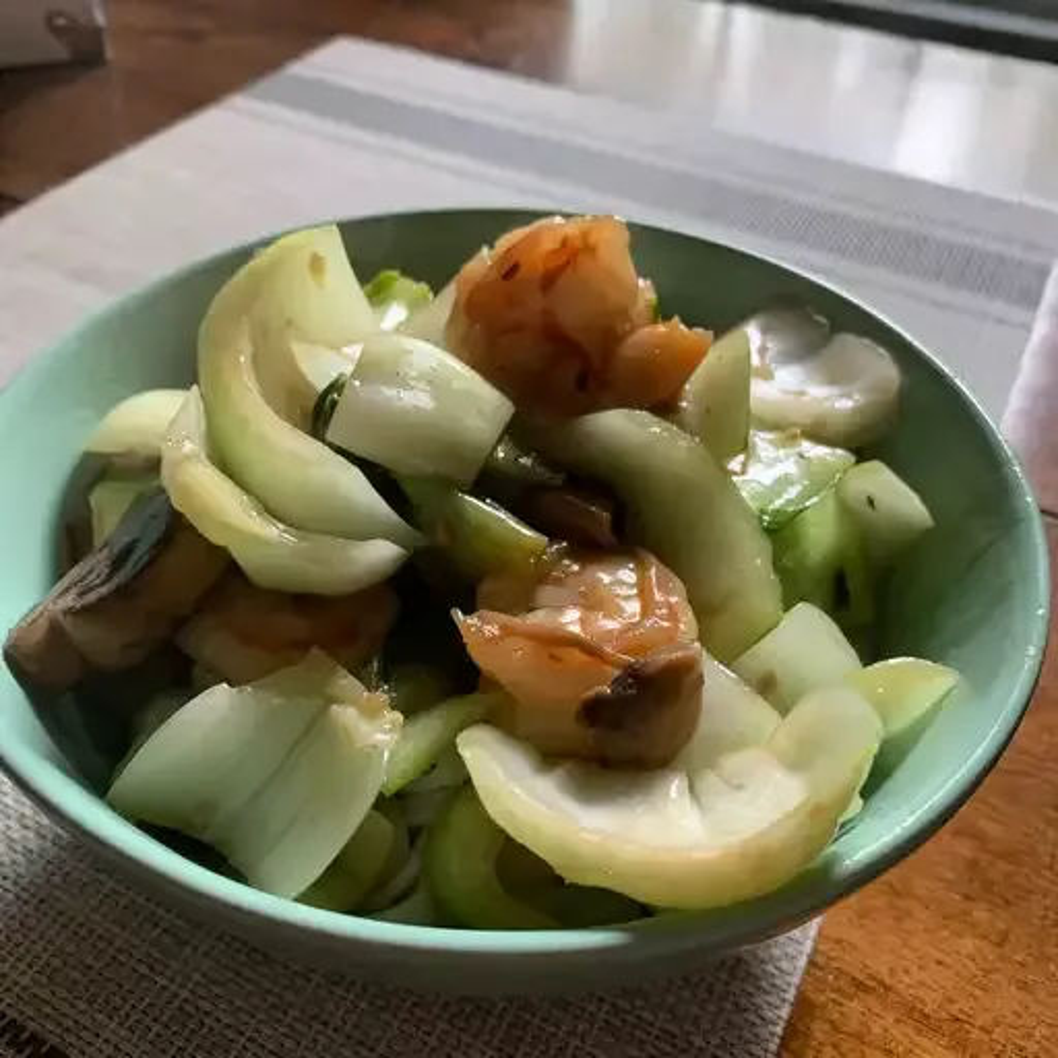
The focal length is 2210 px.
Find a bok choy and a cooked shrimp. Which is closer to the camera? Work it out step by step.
Bok choy: at (682, 808), depth ≈ 29.8 cm
Cooked shrimp: at (569, 321), depth ≈ 34.3 cm
Comparison: 29.8 < 34.3
Closer: bok choy
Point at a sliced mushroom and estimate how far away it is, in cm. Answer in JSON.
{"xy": [116, 600], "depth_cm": 32.4}
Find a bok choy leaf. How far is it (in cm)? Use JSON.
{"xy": [680, 517], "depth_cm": 33.7}
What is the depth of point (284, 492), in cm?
32.6
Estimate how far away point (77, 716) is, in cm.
33.4
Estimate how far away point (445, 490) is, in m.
0.33
